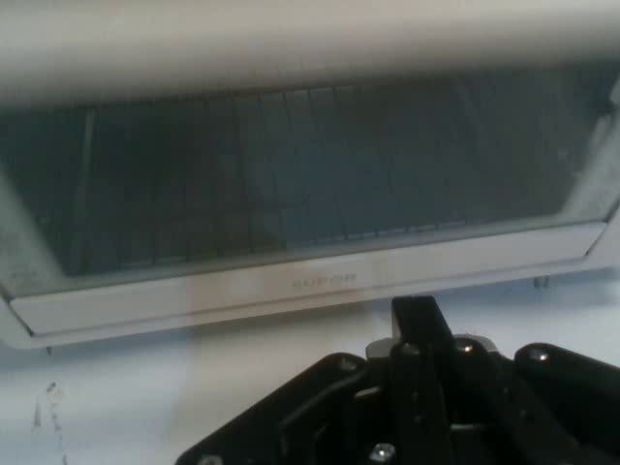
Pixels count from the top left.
Input: Estimate how far the spot at pixel (555, 304) lies from the spot at pixel (265, 358) in the physical scene.
Output: Approx. 22.5 cm
Input: What's the depth to the spot at pixel (555, 304)?
Output: Approx. 45.3 cm
Input: What's the distance to the spot at pixel (512, 290) from the camera position?
Output: Approx. 46.0 cm
Input: From this vantage point, how far off is the spot at pixel (54, 353)?
Output: Approx. 41.7 cm
Input: the depth at the spot at pixel (581, 329)?
Output: Approx. 44.1 cm
Input: distance camera the spot at pixel (265, 358)
Output: Approx. 42.1 cm
Input: What distance is the spot at pixel (3, 446) from the camera at?
Output: Approx. 37.8 cm
Input: Tell me the distance from the viewpoint to the spot at pixel (182, 347).
Output: Approx. 42.4 cm
